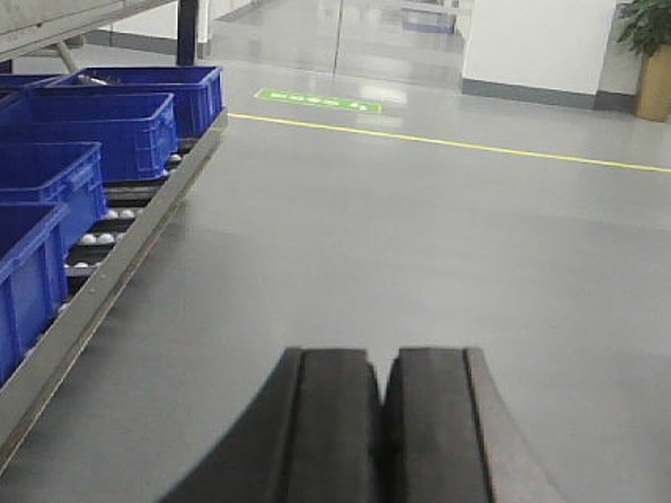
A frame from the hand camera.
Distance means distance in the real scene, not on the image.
So how far is the spot at (43, 352) from the spot at (216, 79)? Reply in plain English. -> They're about 1.55 metres apart.
So how far is the spot at (289, 143) from the spot at (69, 268)? Reply in plain English. -> They're about 2.33 metres apart.
So how far is the spot at (307, 305) from the spot at (387, 208)? Reply in plain English. -> They're about 0.93 metres apart.
Which is nearer in depth, the spot at (216, 79) or the spot at (289, 143)? Reply in plain English. -> The spot at (216, 79) is nearer the lens.
how far away is the spot at (69, 268) from the camera in this shot
Reply in plain English. -> The camera is 1.50 metres from the spot at (69, 268).
Where along the depth axis is the spot at (307, 305), counting from the camera? Reply in plain English. -> The depth is 2.22 metres.
What depth does the camera see the spot at (387, 208) at? Reply in plain English. -> It's about 3.04 metres away.
Does the spot at (43, 352) lie beyond 0.53 metres of the camera? -> Yes
